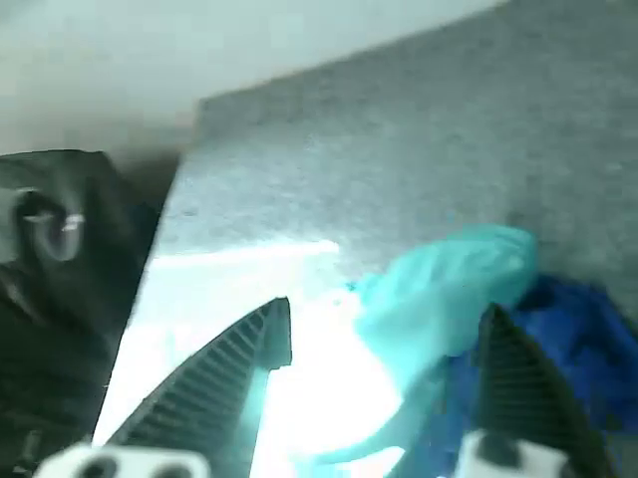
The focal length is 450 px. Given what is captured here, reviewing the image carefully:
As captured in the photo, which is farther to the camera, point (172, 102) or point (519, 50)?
point (172, 102)

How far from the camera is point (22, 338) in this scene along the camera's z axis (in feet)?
1.59

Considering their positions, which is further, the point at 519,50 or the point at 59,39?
the point at 59,39

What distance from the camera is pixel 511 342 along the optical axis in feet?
0.35

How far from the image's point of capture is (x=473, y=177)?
0.36m

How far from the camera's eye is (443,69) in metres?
0.42

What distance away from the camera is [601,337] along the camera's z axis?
26.1 cm

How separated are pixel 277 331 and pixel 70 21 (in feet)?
1.86

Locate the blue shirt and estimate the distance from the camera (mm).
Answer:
[583,334], 261 mm

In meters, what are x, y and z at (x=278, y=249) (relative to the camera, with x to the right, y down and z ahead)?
(-0.037, 0.009, 0.431)

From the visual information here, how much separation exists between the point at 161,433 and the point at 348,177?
36.0 centimetres

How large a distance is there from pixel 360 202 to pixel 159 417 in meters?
0.33

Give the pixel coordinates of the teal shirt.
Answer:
[449, 289]

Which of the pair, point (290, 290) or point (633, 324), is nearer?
point (633, 324)

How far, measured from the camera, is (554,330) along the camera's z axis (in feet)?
0.86

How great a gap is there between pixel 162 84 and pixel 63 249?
0.853ft

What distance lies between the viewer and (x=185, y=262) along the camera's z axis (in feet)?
1.61

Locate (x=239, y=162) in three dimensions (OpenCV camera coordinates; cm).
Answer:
(-9.0, -9.0, 52.0)

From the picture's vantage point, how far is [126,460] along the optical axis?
0.234 ft
